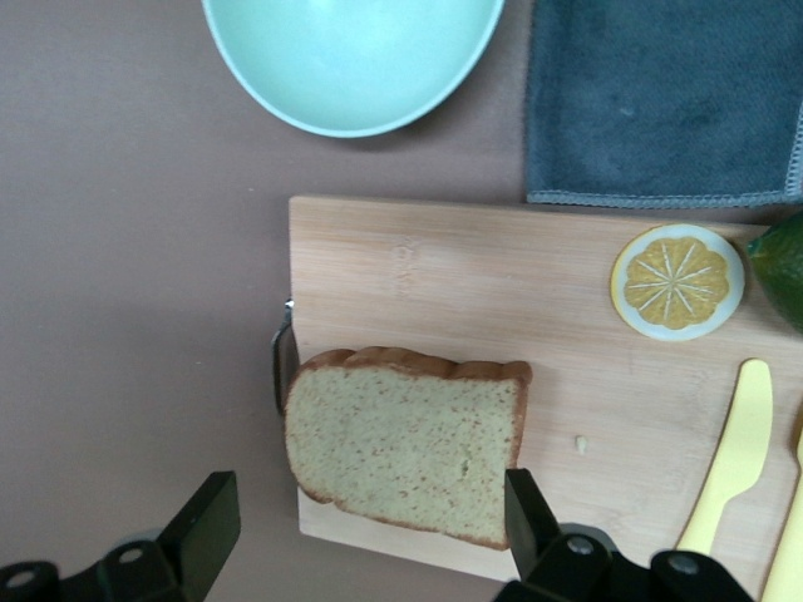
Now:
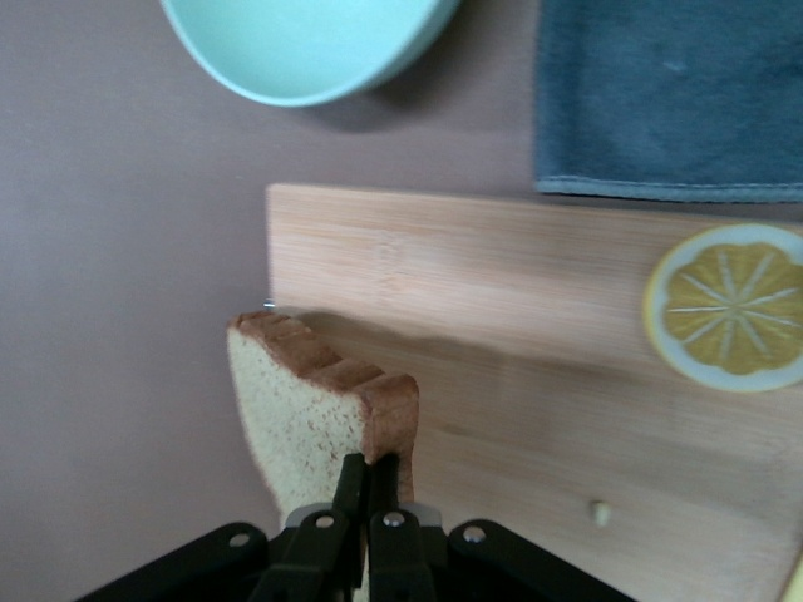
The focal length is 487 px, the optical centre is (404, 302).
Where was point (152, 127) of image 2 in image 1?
[155, 142]
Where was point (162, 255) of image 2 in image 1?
[164, 263]
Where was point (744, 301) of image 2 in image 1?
[678, 277]
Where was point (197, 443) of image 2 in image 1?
[201, 439]
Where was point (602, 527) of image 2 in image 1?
[582, 455]
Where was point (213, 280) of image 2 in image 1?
[223, 284]
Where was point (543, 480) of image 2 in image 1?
[536, 425]
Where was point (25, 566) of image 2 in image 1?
out of view
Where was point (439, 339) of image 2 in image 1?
[450, 321]
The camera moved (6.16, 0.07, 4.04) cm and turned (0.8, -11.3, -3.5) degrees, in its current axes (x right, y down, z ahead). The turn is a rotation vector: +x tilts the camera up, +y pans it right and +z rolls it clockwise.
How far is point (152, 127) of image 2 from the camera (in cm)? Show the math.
Match in image 1: (155, 142)
Lens distortion: small
Corrected for the turn = (155, 142) rotated by (-0.8, 11.3, 3.5) degrees = (276, 150)
Parallax in x = 276 - 152 = 124 px
Pixels from centre = 276 - 404 = -128 px
Depth = (focal length * move right - pixels from centre * move ahead) / parallax = (487 * 6.16 - (-128) * 4.04) / 124 = (2999.92 - (-517.12)) / 124 = 3517.04 / 124 = 28.4 cm
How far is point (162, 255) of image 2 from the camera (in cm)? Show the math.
Match in image 1: (164, 263)
Lens distortion: small
Corrected for the turn = (164, 263) rotated by (-0.8, 11.3, 3.5) degrees = (277, 262)
Parallax in x = 277 - 162 = 115 px
Pixels from centre = 277 - 404 = -127 px
Depth = (focal length * move right - pixels from centre * move ahead) / parallax = (487 * 6.16 - (-127) * 4.04) / 115 = (2999.92 - (-513.08)) / 115 = 3513 / 115 = 30.5 cm
